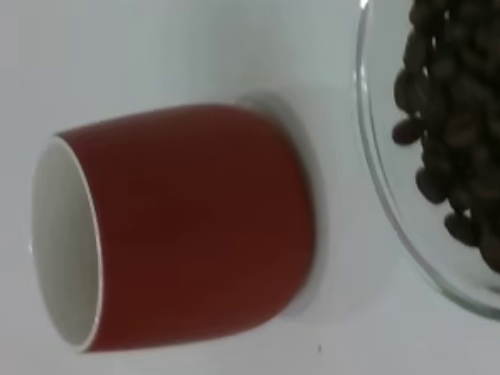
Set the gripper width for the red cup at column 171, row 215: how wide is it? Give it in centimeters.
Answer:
11.7 centimeters
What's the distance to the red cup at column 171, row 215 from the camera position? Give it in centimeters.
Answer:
36.5 centimeters
